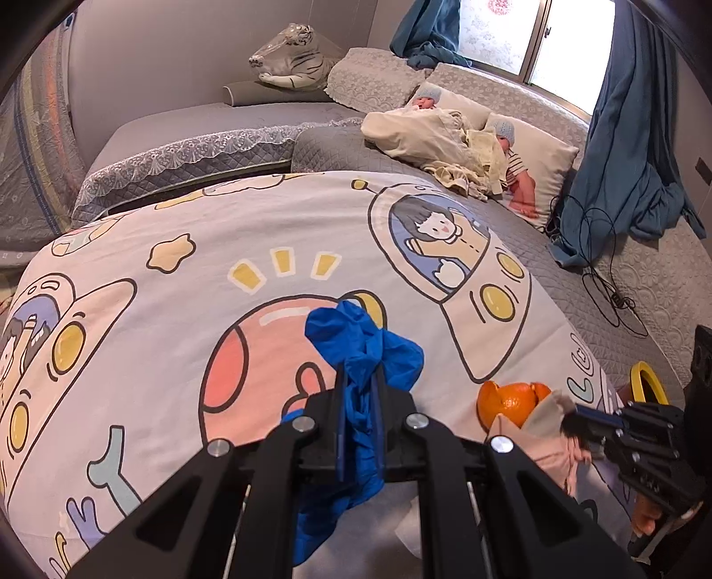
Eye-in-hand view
Q1. Is the surface at column 248, row 459 further away from the camera than the surface at column 314, row 180? True or false?
A1. false

Q2. the depth at the surface at column 316, row 517, in metres?
A2. Depth: 0.078 meters.

Q3. how far away is the surface at column 381, row 268 from the camera in this shot
(Unit: metres)
A3. It's 0.264 meters away.

Q4. depth check: the surface at column 431, row 400 beyond the surface at column 434, row 312? True or false?
A4. false

Q5. distance camera the surface at column 170, row 463
(Unit: metres)
A5. Close to 0.119 meters.

